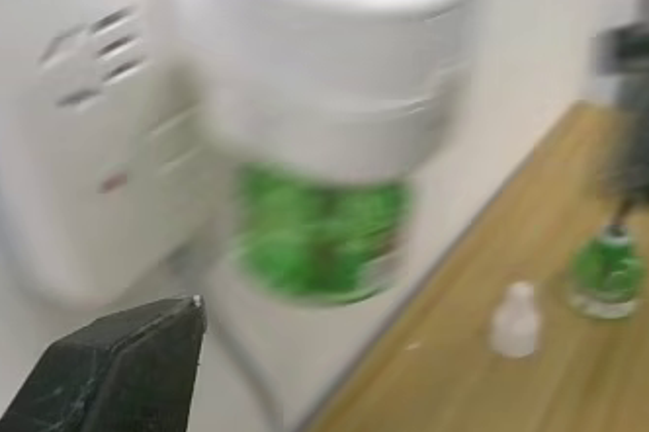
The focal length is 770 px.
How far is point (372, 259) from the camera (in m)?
0.197
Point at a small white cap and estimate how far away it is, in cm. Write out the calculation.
Pixel: (515, 325)
Edge pixels: (516, 284), (516, 358)
Size in the image = 358 - 284 = 74 px
Actual size ≈ 4.0 cm
Distance = focal length * actual size / size in the image = 770 * 4.0 / 74 = 41.6 cm
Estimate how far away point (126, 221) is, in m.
0.192
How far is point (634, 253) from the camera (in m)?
0.440
